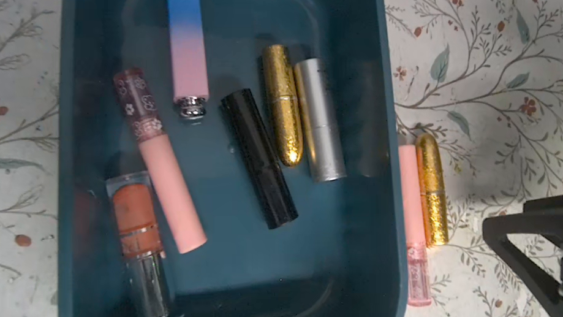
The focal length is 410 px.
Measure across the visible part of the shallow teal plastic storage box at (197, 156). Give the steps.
Actual span ~ 16.3 cm
Edge pixels: (60, 156), (396, 156)
Span in the image = 396 - 60 = 336 px
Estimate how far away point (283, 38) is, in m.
0.283
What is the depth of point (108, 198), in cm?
22.8
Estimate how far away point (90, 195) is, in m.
0.200
